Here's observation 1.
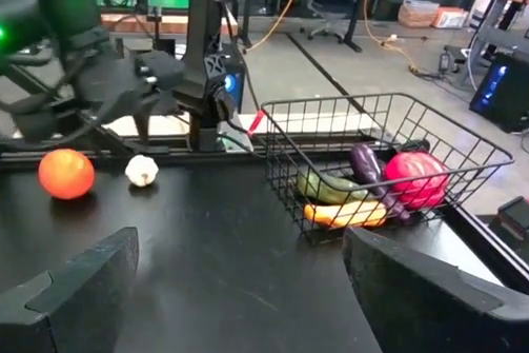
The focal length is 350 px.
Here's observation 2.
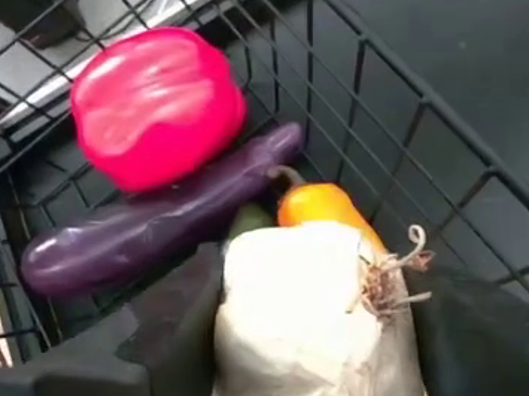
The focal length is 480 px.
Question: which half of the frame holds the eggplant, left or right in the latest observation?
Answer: left

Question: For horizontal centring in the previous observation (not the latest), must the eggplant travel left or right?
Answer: left

